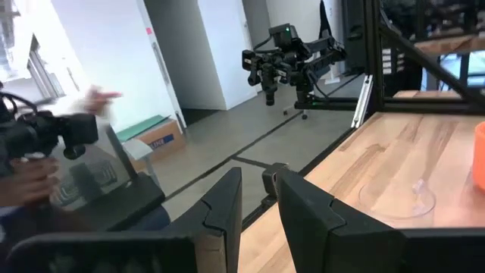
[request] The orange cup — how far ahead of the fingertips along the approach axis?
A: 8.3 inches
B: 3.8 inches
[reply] A
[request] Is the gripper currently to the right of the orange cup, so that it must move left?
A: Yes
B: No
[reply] B
